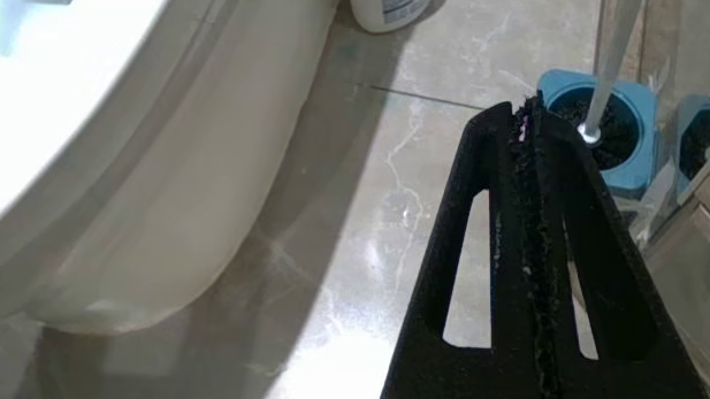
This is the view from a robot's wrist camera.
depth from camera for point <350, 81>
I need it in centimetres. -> The camera is 77.7 centimetres from point <350, 81>.
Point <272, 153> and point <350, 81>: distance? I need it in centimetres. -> Around 11.7 centimetres, point to point.
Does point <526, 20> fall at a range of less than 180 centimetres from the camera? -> Yes
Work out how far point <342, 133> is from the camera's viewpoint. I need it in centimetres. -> 75.5 centimetres from the camera.
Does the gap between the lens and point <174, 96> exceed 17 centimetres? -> Yes
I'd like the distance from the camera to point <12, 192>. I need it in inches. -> About 13.0 inches from the camera.
